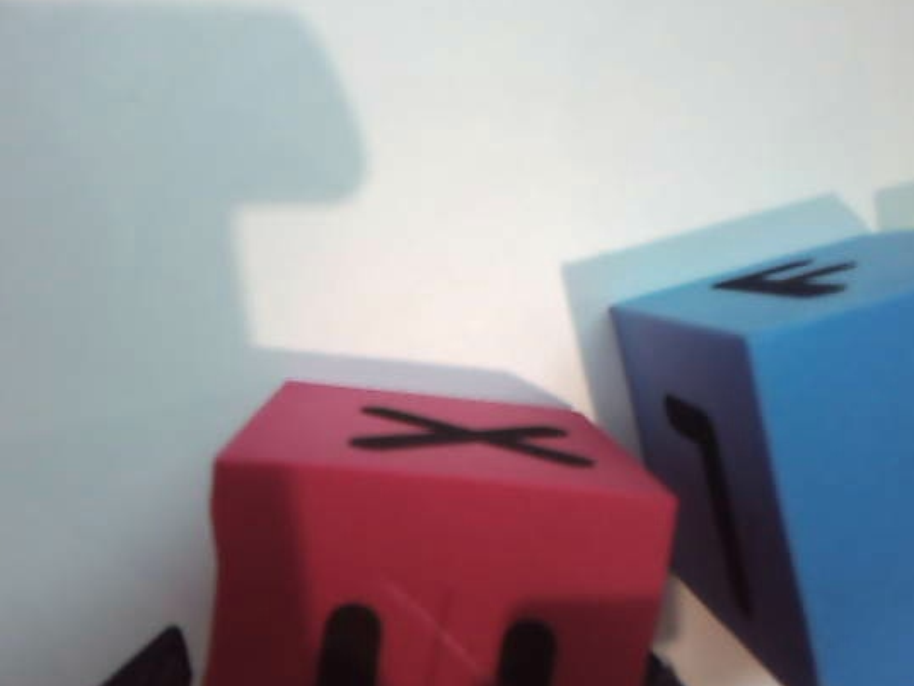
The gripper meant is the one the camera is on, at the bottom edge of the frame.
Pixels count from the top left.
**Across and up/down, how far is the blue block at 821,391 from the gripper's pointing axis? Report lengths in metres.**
It's 0.048 m right and 0.032 m up.

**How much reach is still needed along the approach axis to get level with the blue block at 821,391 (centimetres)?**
1.0 cm in the pointing direction.

